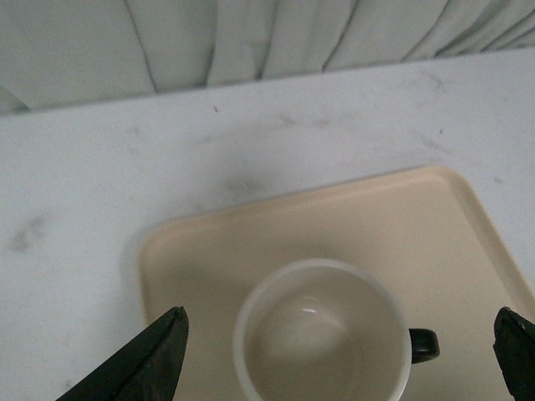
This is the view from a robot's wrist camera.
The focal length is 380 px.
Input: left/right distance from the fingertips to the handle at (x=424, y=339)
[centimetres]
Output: Right 6.4 centimetres.
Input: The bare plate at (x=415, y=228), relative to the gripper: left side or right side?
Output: Right.
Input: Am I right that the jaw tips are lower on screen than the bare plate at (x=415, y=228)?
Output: Yes.
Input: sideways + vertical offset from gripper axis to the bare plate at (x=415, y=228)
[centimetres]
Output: Right 9.5 centimetres and down 9.5 centimetres.
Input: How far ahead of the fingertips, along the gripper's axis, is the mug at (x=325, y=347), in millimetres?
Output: About 117 millimetres.
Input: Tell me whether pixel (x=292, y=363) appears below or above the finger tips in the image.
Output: Below.
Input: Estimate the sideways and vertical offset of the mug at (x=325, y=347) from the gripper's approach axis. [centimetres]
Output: Right 1.0 centimetres and down 14.1 centimetres.
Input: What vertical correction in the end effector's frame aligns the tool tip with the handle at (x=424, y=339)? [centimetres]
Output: Down 9.5 centimetres.
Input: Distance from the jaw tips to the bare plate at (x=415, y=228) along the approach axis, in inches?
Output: About 8.4 inches.
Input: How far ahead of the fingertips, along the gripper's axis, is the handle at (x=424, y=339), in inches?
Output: About 3.2 inches.
